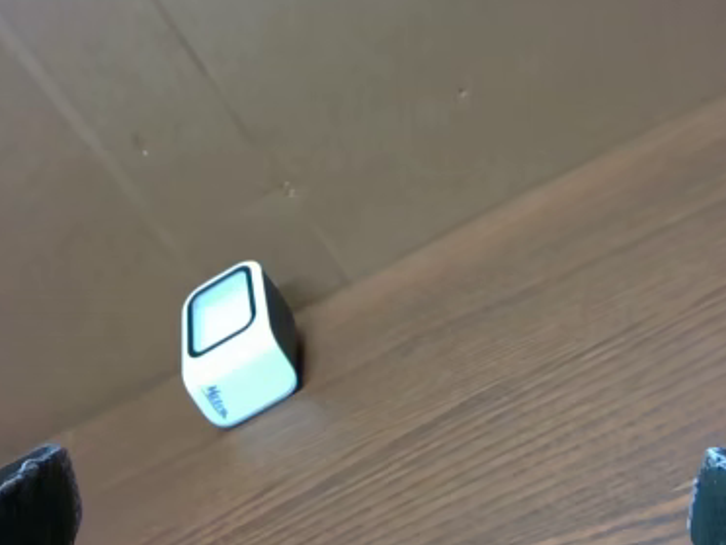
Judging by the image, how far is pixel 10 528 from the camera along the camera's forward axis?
81mm

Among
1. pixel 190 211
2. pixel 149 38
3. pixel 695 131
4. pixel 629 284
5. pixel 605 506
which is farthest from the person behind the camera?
pixel 190 211

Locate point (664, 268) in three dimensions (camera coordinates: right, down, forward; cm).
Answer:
(20.0, -0.3, 41.3)

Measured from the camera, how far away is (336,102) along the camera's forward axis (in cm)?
59.2

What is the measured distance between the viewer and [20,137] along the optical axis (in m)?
0.632

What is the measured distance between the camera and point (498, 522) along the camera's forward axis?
1.066 ft

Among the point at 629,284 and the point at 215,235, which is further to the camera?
the point at 215,235

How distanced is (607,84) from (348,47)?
240mm

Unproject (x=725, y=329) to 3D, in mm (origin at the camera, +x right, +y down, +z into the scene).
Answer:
(200, 31, 343)

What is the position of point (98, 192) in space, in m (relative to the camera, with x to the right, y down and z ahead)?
(-0.271, -0.083, 0.654)

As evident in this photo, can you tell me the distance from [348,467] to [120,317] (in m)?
0.407

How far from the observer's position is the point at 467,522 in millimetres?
336

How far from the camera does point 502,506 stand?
33.1cm

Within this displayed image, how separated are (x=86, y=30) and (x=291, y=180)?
0.757 ft

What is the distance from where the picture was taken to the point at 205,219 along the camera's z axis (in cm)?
65.9

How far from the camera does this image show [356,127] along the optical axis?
0.602 meters

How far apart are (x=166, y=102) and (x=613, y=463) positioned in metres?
0.499

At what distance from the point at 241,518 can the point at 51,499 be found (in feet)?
1.258

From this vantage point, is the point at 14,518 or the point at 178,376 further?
the point at 178,376

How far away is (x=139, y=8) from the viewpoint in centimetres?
56.5

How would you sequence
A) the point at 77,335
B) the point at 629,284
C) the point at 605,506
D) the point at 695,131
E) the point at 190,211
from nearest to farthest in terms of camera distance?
1. the point at 605,506
2. the point at 629,284
3. the point at 695,131
4. the point at 190,211
5. the point at 77,335

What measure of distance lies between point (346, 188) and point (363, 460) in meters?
0.293

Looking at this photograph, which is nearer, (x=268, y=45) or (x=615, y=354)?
(x=615, y=354)
